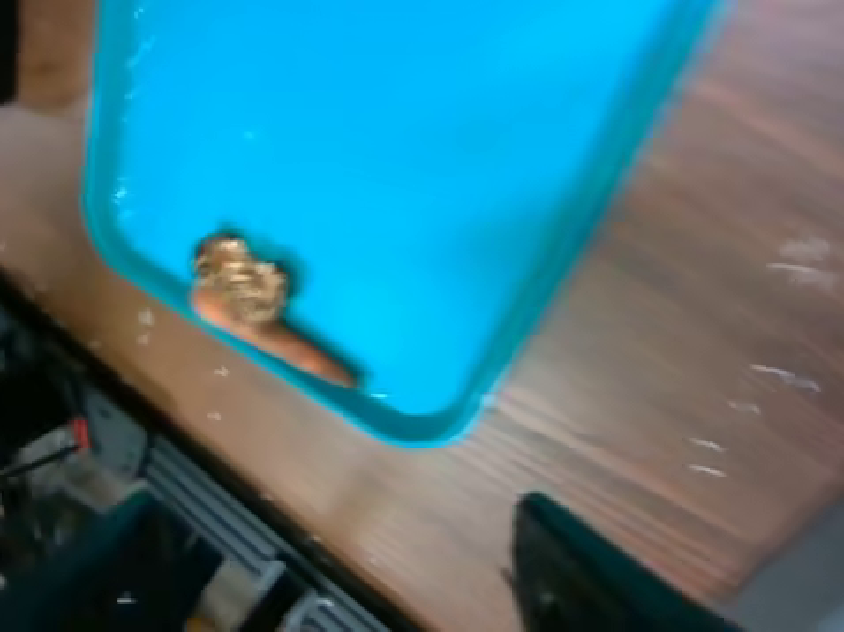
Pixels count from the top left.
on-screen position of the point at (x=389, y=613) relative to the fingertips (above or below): below
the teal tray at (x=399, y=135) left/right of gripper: right
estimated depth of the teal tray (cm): 29.1
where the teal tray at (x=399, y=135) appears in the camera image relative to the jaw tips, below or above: above
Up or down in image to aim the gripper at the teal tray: up
